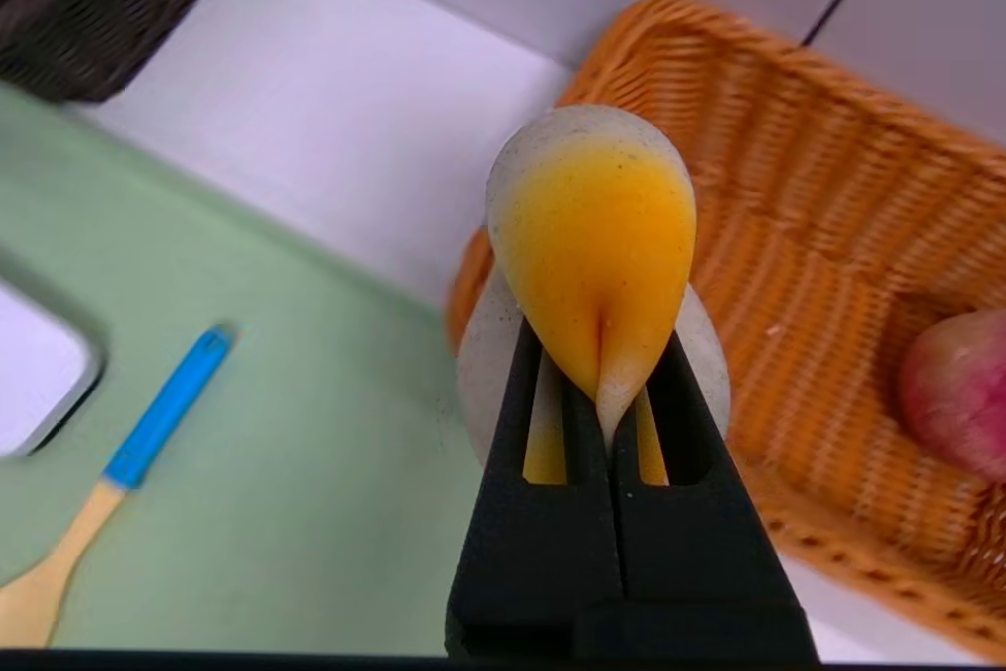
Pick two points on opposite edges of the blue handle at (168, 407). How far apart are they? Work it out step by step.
True size ≈ 7.8 cm
Edge pixels: (117, 484), (222, 327)
Size in the image = √((222 - 117)² + (484 - 327)²) = 189 px
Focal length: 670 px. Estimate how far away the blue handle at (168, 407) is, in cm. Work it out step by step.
Distance from the camera = focal length × true size / size in the image = 670 × 7.8 / 189 = 27.7 cm
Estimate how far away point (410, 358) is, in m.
0.320
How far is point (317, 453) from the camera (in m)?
0.304
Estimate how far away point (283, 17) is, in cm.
37.9
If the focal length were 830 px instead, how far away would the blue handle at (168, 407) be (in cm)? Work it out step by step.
Distance from the camera = focal length × true size / size in the image = 830 × 7.8 / 189 = 34.3 cm
